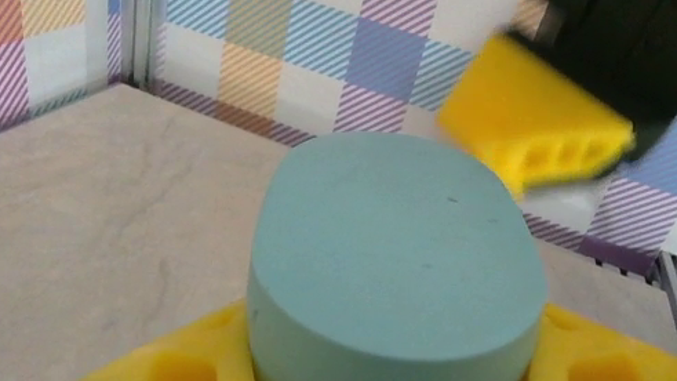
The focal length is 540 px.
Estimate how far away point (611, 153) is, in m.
0.167
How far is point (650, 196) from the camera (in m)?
0.644
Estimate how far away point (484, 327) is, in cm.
6.0
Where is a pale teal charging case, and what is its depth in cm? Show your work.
Pixel: (397, 279)
Edge pixels: (247, 296), (545, 296)
Span in the image = 545 - 247 = 298 px
Actual span ~ 3.6 cm
Depth = focal length * actual span / span in the image = 540 * 3.6 / 298 = 6.5 cm
